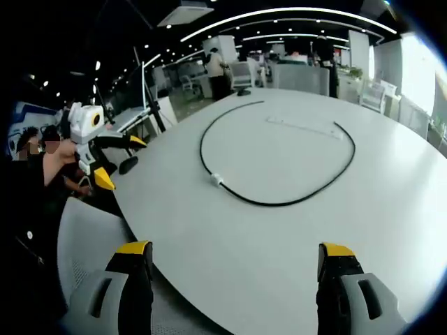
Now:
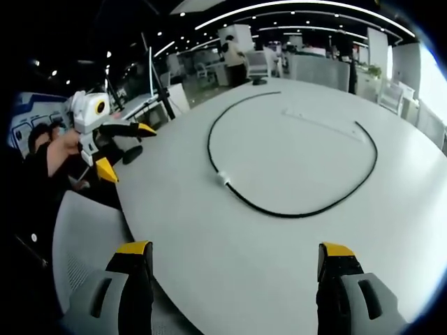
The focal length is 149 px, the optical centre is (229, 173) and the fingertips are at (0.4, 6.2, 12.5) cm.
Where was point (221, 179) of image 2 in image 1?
[214, 180]
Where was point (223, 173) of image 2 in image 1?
[216, 174]
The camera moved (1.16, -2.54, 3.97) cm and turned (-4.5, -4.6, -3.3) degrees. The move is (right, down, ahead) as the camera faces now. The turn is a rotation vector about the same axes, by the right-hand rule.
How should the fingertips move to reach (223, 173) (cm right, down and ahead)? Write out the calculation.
In image 1: (216, 174)
Lens distortion: small
Without the rotation = (216, 174) rotated by (4.5, 4.6, 3.3) degrees = (228, 162)
Shift in y = 162 - 173 = -11 px
Pixels from centre = 162 - 173 = -11 px
Depth = (focal length · move down - pixels from centre · move ahead) / shift = (149 · (-2.54) - (-11) · 3.97) / (-11) = (-378.46 - (-43.67)) / (-11) = -334.79 / (-11) = 30.4 cm
Right of the camera = (x - centre x) · depth / focal length = (223 - 229) · 30.4 / 149 = -1.2 cm
Down from the camera = (y - centre y) · depth / focal length = (173 - 173) · 30.4 / 149 = 0.0 cm
Offset = (right, down, depth) - fingertips = (-1.2, 0.0, 30.4) - (0.4, 6.2, 12.5) = (-1.6, -6.2, 17.9) cm
Would the fingertips close on that exact spot? no
